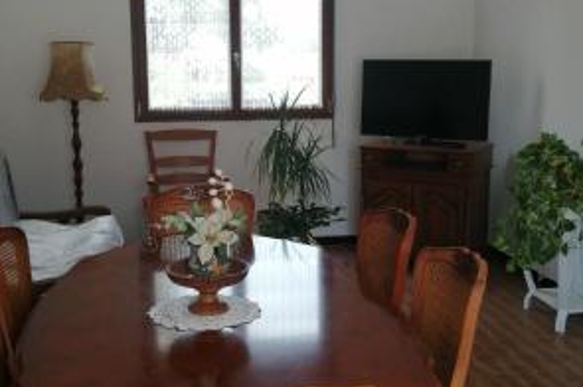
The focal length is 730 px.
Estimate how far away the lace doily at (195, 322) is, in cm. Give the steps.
Edges: (147, 314), (260, 314)
Actual span ≈ 32.6 cm
Span in the image = 260 - 147 = 113 px
Depth = focal length * actual span / span in the image = 730 * 32.6 / 113 = 210.6 cm
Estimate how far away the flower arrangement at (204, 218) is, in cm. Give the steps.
Edges: (215, 171), (214, 273)
Actual span ≈ 28.8 cm
Span in the image = sqrt((215 - 214)^2 + (273 - 171)^2) = 102 px
Depth = focal length * actual span / span in the image = 730 * 28.8 / 102 = 206.1 cm
